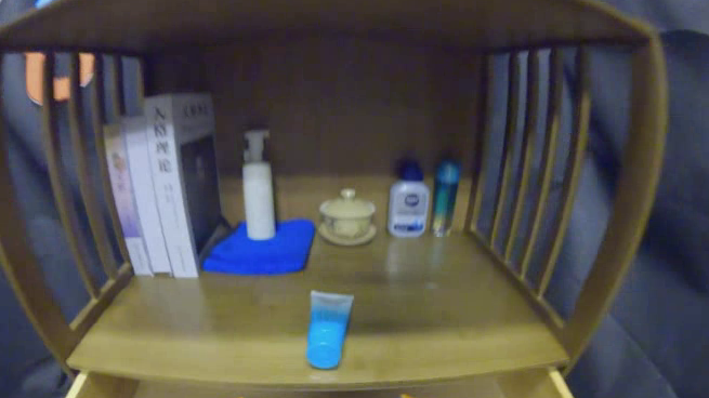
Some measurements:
Q1. Between the point at (487, 90) and the point at (241, 278), which is nearer the lens?
A1. point at (241, 278)

Q2. Which one is deeper in the image, the point at (182, 265) or the point at (344, 54)?
A2. point at (344, 54)

Q3. I need the actual distance from the point at (241, 278) to the point at (487, 90), not the on-screen one. [inches] No need to be exact. Leave out the unit.
A3. 19

Q4. Camera distance of the point at (485, 111) (inches)? No need to be exact. Leave out the unit.
A4. 21

